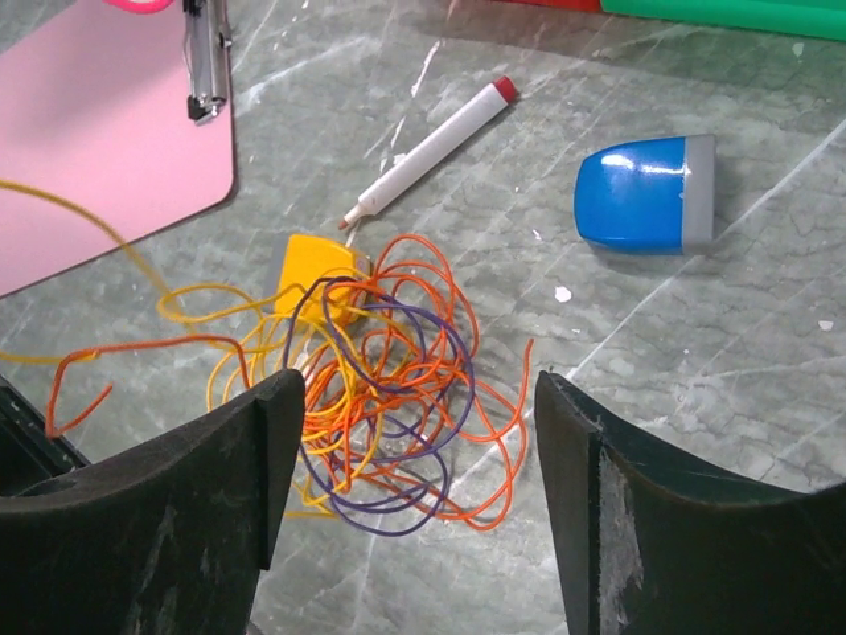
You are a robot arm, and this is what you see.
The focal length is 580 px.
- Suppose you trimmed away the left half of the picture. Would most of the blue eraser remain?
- yes
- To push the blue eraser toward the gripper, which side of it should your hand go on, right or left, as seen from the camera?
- right
